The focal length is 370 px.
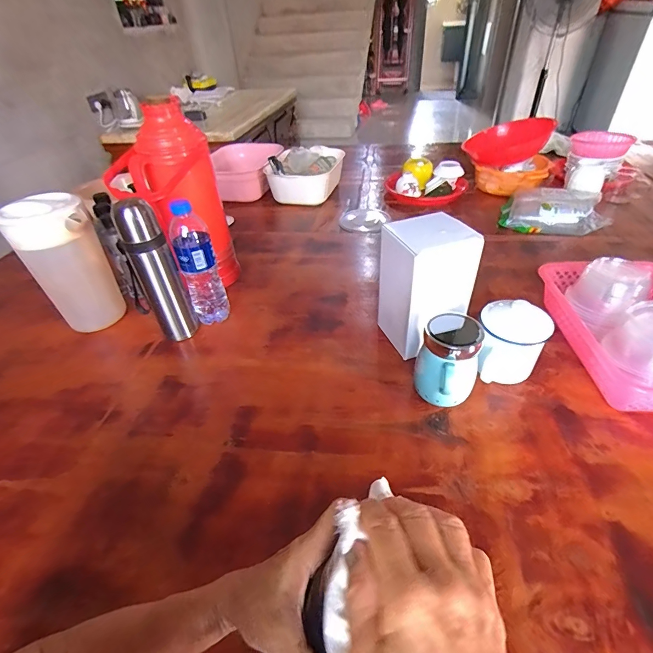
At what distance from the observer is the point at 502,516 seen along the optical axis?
42.2cm

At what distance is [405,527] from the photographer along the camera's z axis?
0.22 meters

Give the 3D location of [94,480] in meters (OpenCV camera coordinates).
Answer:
(-0.304, 0.201, 0.487)

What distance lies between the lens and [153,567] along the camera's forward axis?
1.339ft

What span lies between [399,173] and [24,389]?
1.14 metres

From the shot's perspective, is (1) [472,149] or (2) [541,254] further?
(1) [472,149]

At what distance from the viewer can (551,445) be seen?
486 mm

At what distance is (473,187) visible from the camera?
4.205 ft

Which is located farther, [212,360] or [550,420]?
[212,360]

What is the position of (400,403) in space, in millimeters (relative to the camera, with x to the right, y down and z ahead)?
(110, 114, 550)

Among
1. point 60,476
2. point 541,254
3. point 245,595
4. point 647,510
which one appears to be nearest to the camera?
point 245,595

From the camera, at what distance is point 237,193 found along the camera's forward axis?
1.24 m

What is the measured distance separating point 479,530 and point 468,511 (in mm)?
22

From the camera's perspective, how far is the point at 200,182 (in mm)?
689

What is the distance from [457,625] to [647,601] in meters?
0.33

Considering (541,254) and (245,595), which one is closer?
(245,595)

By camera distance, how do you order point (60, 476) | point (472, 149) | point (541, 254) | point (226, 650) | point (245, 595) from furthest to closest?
point (472, 149)
point (541, 254)
point (60, 476)
point (226, 650)
point (245, 595)

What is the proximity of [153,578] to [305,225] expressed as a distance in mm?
915

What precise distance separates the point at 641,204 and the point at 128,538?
137.9 cm

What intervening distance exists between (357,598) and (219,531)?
0.959 feet

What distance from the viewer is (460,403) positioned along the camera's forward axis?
53.7cm

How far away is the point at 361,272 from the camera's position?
33.66 inches

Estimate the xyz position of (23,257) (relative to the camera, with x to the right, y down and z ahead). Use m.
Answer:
(-0.500, -0.114, 0.614)
